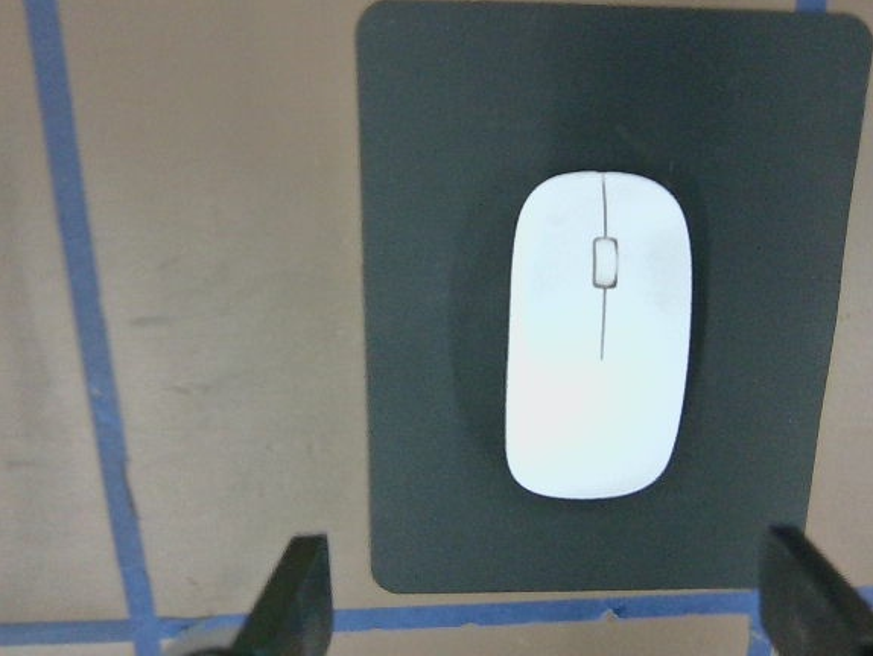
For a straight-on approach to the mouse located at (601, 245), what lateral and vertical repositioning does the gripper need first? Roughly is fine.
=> 2 cm to the right, 6 cm up
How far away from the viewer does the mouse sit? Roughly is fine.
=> 22 cm
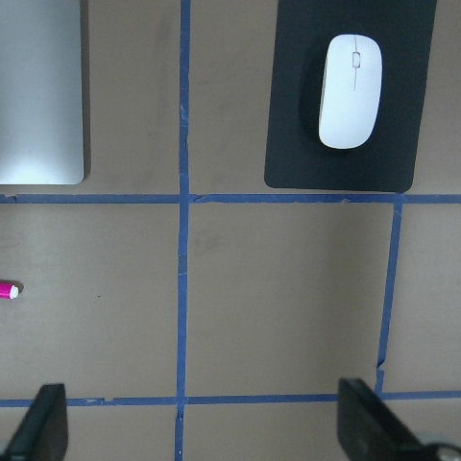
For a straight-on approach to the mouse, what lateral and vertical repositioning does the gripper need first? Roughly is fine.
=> 17 cm to the right, 19 cm up
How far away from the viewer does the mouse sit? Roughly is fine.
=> 45 cm
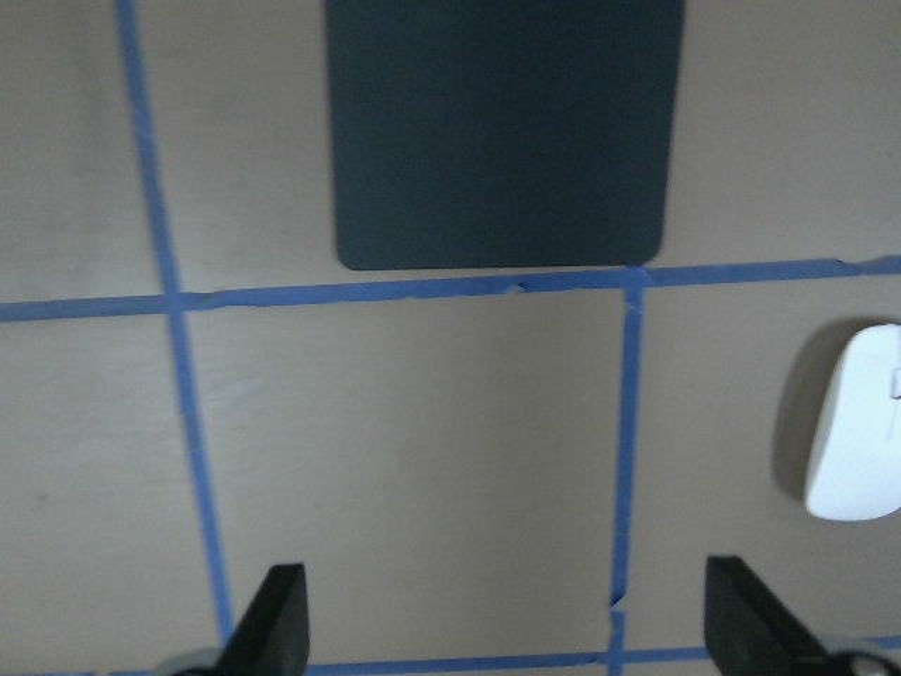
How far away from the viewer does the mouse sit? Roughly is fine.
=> 35 cm
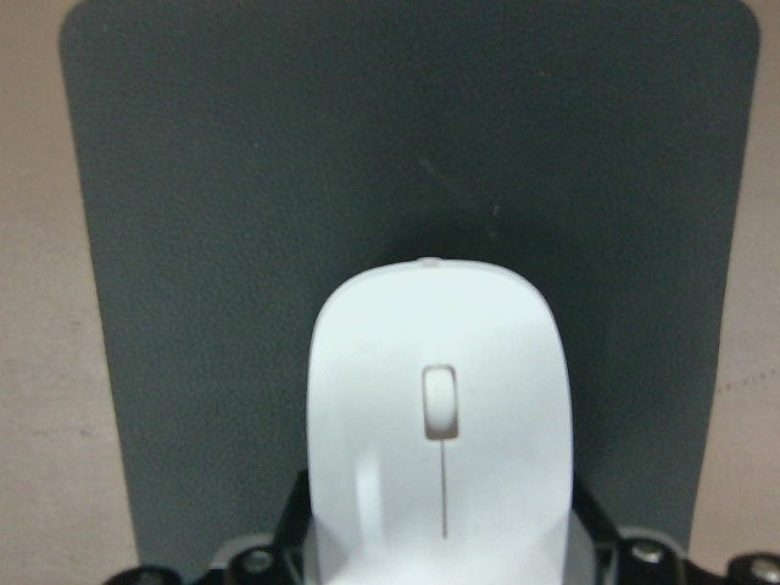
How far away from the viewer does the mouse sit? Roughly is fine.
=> 12 cm
